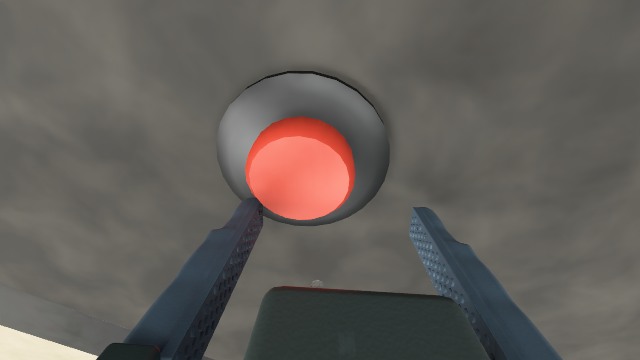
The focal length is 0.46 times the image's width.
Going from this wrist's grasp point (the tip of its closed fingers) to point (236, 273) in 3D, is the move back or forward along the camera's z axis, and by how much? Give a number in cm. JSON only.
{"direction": "back", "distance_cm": 4.6}

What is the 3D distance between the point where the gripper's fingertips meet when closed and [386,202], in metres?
0.034

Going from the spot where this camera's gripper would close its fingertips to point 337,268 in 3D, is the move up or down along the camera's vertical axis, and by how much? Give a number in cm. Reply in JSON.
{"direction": "down", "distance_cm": 4.3}

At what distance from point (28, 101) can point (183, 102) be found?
0.080 m

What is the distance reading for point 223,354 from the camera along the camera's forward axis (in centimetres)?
28.7

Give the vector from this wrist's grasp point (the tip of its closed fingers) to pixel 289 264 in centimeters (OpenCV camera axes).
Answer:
(-3.1, 4.0, 4.6)

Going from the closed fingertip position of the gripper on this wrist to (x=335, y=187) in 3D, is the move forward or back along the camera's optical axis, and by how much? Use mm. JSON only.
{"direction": "back", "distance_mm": 21}

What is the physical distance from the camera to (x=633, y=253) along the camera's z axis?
0.195m

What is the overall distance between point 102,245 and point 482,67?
0.255 meters

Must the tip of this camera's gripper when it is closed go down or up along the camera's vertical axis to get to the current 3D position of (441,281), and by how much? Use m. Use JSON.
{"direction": "down", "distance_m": 0.020}

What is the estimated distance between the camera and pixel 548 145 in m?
0.156

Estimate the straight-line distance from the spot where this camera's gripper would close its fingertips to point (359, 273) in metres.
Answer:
0.070

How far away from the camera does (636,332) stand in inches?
9.53

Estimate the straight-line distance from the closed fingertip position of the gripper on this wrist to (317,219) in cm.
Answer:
1.5

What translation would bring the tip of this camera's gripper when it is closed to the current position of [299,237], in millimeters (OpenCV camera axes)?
(-23, 18, 32)

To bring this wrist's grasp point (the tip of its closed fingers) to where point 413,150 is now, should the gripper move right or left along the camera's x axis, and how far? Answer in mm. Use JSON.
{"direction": "right", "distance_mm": 41}

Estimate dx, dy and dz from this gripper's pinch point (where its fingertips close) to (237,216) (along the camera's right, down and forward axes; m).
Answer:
(-0.048, -0.003, -0.025)

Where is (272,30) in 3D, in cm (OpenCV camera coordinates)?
(-2.1, -6.5, 13.1)

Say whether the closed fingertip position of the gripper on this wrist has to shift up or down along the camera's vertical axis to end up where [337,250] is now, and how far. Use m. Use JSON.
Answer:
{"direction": "down", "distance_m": 0.028}

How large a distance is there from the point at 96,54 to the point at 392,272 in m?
0.211
